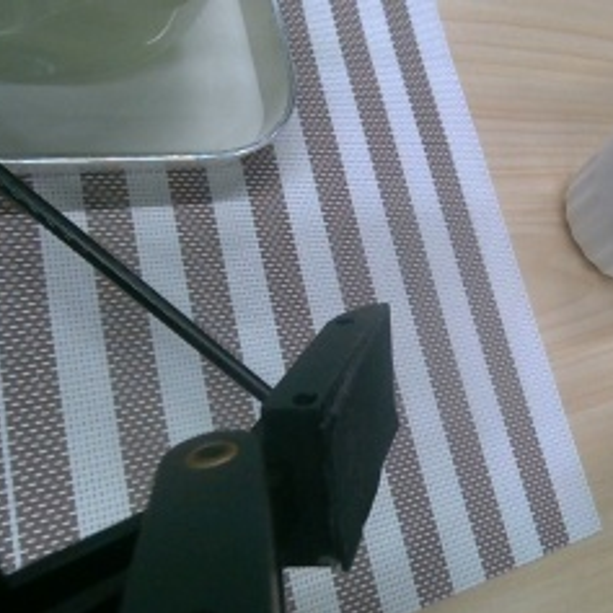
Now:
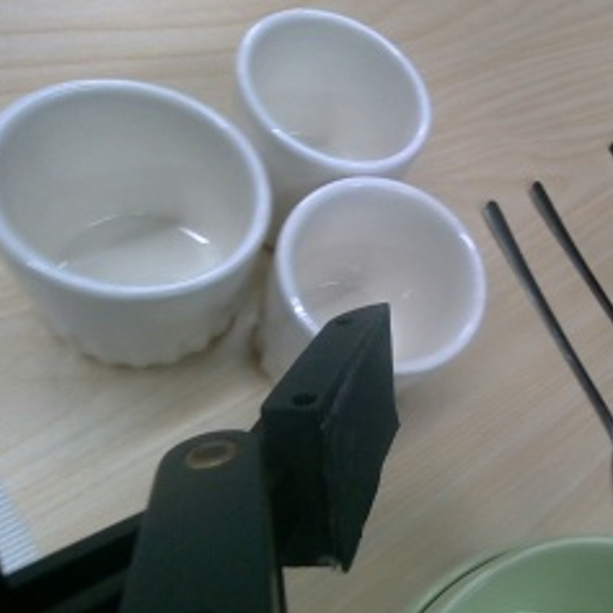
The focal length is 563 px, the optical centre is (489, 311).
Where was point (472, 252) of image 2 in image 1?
out of view
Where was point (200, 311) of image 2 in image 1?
out of view
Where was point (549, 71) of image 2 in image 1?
out of view
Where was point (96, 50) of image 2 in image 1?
[591, 50]
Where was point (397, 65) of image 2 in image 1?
out of view
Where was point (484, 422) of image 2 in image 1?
out of view
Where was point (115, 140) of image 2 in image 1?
out of view
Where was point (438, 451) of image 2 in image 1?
out of view
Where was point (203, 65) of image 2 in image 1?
out of view
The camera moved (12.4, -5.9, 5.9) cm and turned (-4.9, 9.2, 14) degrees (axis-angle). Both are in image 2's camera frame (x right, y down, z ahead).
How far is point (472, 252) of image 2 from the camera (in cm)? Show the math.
Same point in image 1: out of view, so can't triangulate
Estimated depth ≈ 18.2 cm
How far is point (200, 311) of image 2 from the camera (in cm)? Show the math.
Same point in image 1: out of view, so can't triangulate
Estimated depth ≈ 15.3 cm
